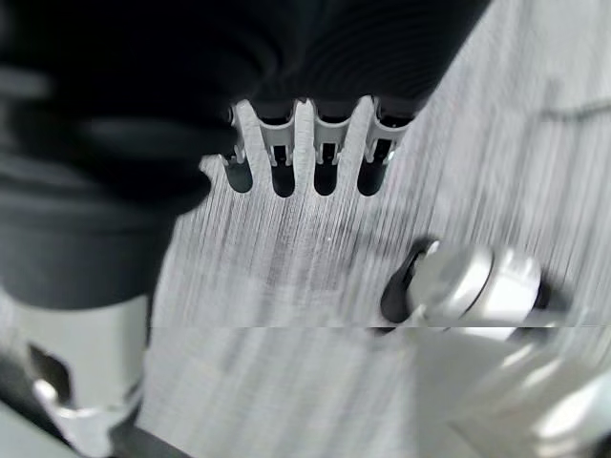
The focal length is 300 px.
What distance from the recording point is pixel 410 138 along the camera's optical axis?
576mm

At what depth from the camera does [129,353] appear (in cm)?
6.5

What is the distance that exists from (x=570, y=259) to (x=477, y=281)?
0.445m

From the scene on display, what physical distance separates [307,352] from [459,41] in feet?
1.960

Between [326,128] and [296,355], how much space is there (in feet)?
1.769

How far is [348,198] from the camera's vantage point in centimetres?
58.7

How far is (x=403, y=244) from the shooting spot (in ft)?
1.901

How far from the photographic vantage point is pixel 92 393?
0.064m

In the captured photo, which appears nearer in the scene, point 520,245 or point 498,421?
point 498,421

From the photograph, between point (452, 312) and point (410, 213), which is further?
point (410, 213)

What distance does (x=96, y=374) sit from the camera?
0.205 ft

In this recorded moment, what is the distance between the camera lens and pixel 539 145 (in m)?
0.550

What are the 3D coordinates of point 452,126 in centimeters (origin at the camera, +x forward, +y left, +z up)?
(56.8, -30.2, 22.0)

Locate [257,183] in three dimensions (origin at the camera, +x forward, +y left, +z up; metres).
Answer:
(0.607, 0.068, 0.121)

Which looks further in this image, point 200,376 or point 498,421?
point 200,376

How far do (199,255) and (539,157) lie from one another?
674mm

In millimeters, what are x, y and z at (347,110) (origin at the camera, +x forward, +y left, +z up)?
(129, -24, 57)

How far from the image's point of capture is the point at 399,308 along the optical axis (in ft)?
1.768

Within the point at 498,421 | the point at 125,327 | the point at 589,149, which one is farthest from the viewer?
the point at 589,149

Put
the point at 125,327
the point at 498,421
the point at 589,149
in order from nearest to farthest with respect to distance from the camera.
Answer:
the point at 125,327 → the point at 498,421 → the point at 589,149

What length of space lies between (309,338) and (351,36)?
1.927 ft

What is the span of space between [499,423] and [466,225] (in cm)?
39.9

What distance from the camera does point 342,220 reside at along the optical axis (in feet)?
1.936
